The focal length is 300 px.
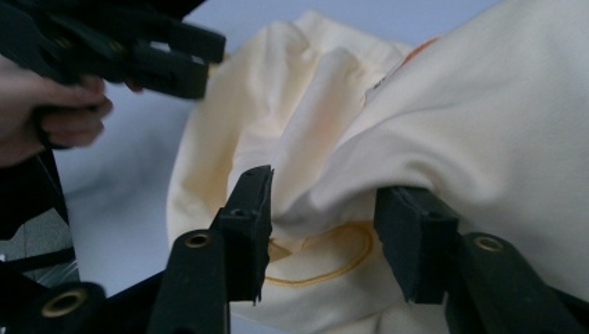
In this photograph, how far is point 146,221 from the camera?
249 mm

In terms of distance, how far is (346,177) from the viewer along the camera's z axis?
0.093 metres

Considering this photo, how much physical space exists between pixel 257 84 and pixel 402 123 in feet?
0.553

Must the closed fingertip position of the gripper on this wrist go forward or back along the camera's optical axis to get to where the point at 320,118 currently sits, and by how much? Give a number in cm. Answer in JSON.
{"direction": "forward", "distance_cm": 7.9}

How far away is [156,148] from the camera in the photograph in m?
0.300

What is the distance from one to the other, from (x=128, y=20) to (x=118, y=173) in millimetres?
153

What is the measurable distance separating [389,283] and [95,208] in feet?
0.904

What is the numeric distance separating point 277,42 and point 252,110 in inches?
2.29

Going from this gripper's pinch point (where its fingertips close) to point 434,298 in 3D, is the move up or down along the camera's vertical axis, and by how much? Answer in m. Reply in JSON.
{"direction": "down", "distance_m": 0.025}

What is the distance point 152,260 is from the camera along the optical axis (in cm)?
22.4

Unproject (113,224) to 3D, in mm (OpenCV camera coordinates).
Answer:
(-158, 51, 262)

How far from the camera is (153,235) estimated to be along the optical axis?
0.781 feet

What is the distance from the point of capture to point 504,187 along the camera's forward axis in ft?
0.259

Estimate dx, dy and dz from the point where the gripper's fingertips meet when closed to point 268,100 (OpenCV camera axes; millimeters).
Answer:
(-28, -57, 118)

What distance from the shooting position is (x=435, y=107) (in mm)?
90

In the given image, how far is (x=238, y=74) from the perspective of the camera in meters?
0.238

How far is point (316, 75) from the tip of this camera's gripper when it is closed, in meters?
0.121

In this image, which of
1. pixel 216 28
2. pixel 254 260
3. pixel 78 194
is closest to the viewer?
pixel 254 260

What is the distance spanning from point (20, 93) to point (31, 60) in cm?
5.2

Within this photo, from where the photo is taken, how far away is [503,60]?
8.9 cm

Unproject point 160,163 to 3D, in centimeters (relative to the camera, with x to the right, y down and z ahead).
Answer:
(-12.6, -0.3, 28.5)

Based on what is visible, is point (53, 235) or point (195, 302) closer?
point (195, 302)

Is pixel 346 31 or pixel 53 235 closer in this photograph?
pixel 346 31

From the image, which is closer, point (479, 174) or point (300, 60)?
point (479, 174)

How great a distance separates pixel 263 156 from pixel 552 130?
16.0cm

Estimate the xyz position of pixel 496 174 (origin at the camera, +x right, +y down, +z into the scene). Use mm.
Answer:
(54, 2, 80)

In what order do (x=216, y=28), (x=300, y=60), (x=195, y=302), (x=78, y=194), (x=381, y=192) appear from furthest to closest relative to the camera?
(x=216, y=28), (x=78, y=194), (x=300, y=60), (x=381, y=192), (x=195, y=302)
